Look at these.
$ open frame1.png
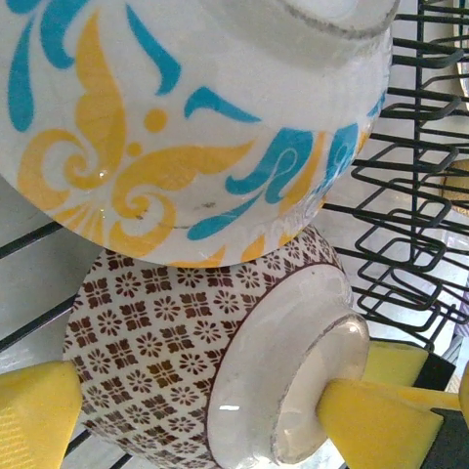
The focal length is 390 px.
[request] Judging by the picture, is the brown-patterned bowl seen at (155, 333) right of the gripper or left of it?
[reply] left
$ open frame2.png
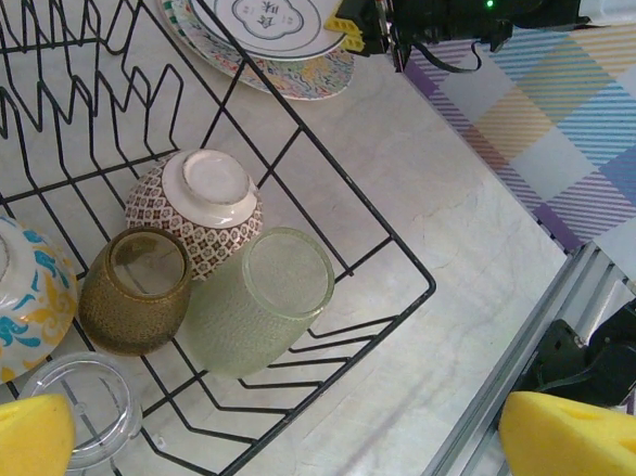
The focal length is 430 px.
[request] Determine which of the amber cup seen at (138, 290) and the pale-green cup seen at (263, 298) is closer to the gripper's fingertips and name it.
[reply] the pale-green cup
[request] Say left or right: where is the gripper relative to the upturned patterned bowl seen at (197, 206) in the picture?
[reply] right
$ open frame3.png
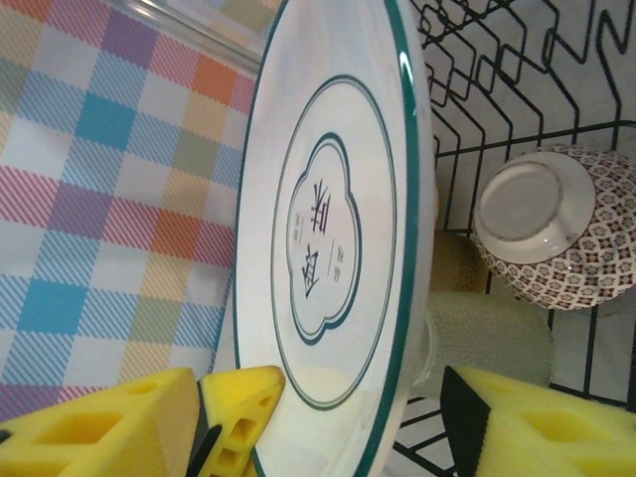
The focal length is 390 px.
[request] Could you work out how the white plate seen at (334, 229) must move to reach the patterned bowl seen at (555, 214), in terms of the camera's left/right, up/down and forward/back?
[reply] 131 millimeters to the right, then 11 millimeters up, then 76 millimeters forward
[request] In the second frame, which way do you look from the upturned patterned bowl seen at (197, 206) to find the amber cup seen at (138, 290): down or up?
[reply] down
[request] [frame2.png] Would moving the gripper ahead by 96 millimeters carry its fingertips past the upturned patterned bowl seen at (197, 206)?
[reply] no
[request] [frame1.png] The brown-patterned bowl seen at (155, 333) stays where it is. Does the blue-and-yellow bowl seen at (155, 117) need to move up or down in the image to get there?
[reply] down
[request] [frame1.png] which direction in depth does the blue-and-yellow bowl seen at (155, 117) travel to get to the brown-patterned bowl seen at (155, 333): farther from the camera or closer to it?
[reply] farther
